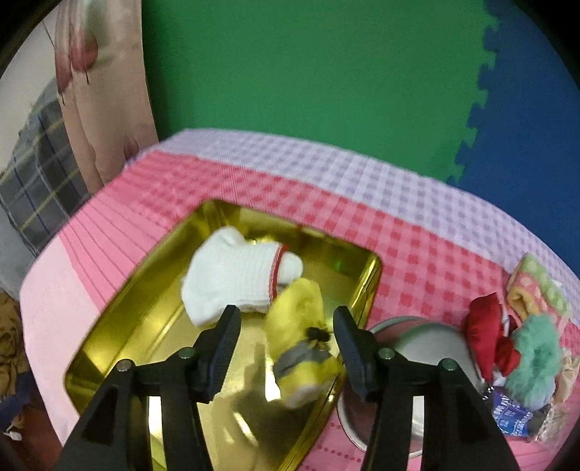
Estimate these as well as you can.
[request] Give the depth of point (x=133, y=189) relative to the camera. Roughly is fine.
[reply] Its depth is about 13 inches.
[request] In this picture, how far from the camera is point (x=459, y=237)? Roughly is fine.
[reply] It's 9 inches away.
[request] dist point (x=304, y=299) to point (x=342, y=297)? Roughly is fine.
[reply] It's about 2 inches.
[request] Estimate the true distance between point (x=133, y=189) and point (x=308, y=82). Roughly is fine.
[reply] It's about 15 inches.
